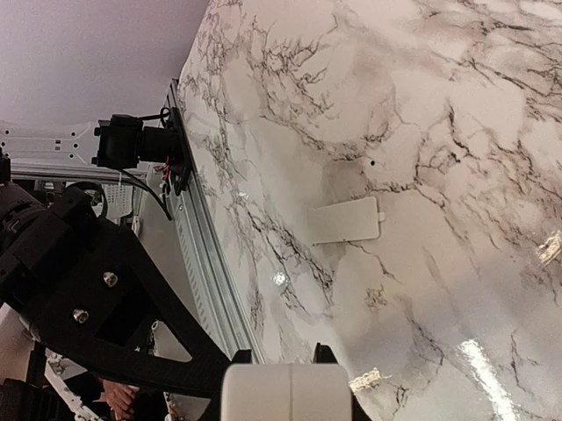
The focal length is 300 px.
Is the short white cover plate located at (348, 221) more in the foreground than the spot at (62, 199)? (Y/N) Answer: N
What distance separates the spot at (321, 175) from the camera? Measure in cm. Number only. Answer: 20.8
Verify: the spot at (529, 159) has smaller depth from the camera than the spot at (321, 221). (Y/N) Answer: Y
